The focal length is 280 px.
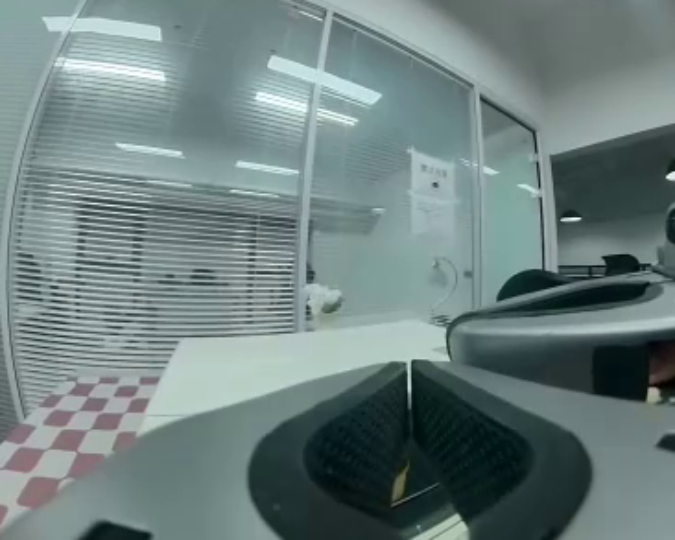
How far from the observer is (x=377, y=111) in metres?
1.187

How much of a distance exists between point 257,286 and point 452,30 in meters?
1.990

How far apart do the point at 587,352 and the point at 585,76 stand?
2944 millimetres

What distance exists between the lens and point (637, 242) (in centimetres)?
216.8

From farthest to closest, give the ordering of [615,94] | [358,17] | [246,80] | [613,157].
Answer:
[613,157] > [615,94] > [358,17] > [246,80]

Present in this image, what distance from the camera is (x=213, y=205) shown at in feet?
3.188

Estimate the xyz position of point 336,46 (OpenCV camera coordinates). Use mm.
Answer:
(-53, -1049, 1080)

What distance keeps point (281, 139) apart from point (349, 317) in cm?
78.2

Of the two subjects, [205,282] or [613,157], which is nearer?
[205,282]

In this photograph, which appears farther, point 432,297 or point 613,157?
point 613,157

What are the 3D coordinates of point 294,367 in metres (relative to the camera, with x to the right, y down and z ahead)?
(-0.051, 0.112, 0.326)

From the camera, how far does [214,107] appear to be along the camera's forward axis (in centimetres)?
93.4

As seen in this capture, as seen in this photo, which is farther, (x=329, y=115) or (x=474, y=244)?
(x=474, y=244)

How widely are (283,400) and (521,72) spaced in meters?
2.782

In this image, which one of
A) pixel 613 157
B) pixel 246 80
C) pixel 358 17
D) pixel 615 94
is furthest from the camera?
pixel 613 157

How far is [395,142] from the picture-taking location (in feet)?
4.050

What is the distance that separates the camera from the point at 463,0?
1.365 meters

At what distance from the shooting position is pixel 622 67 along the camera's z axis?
1125 mm

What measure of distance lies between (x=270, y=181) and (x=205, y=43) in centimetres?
64.2

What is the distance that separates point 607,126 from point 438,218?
180.8cm

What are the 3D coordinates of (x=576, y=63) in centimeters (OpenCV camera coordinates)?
(206.9, -180.8, 145.4)

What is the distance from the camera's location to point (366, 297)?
1.220 m

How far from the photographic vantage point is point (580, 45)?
1.377 metres
